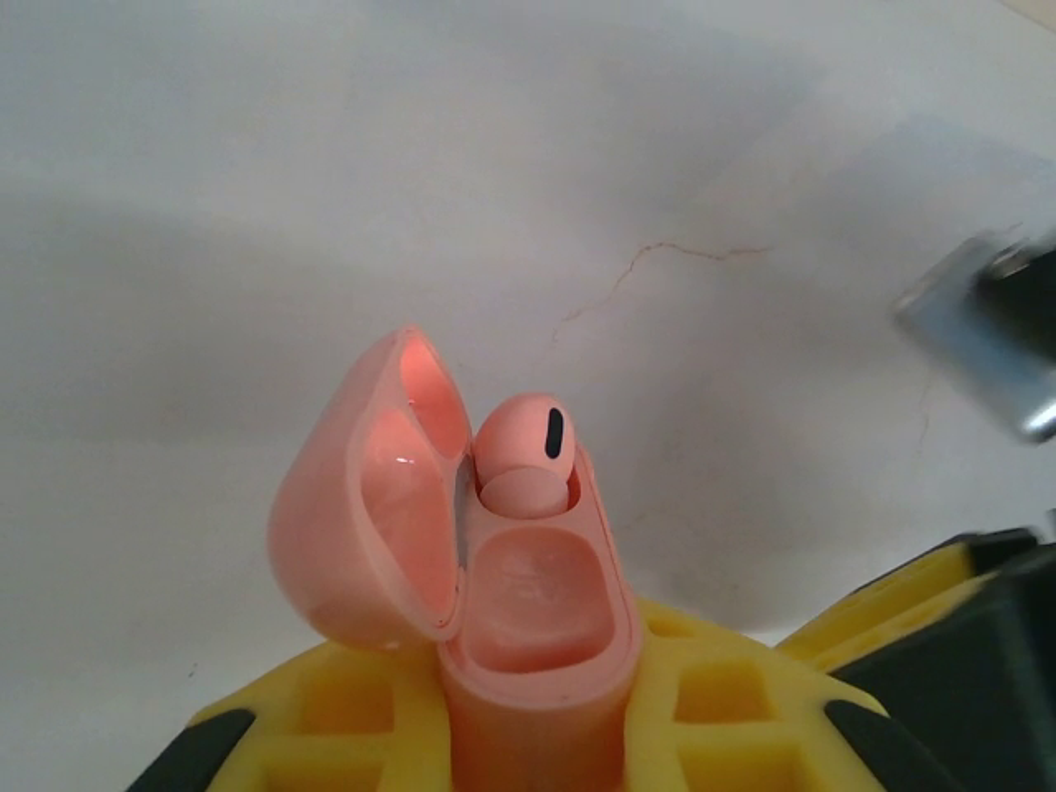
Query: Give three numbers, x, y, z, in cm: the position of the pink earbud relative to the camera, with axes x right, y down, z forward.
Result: -0.1, 0.7, 8.8
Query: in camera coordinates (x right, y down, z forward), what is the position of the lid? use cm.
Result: -1.6, 1.2, 6.2
